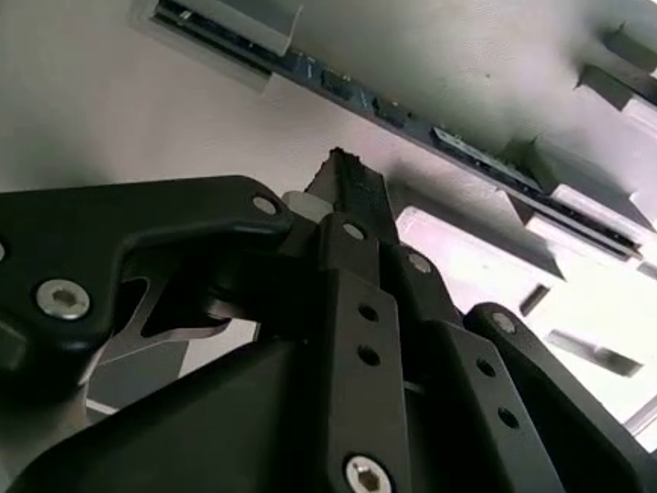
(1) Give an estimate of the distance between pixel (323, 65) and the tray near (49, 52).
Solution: Approx. 7.4 cm
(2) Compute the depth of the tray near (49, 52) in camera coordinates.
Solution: Approx. 15.6 cm
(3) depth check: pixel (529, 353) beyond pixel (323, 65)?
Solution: No
